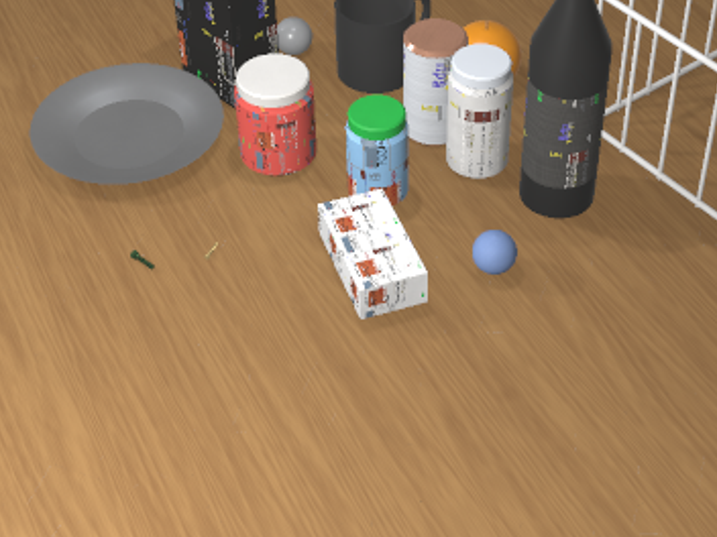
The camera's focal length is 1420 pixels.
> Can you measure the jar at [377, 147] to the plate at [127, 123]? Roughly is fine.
approx. 0.3m
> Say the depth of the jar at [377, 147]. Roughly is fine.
approx. 1.4m
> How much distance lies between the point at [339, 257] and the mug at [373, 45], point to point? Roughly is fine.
approx. 0.3m
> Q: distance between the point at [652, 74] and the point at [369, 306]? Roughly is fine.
approx. 0.5m
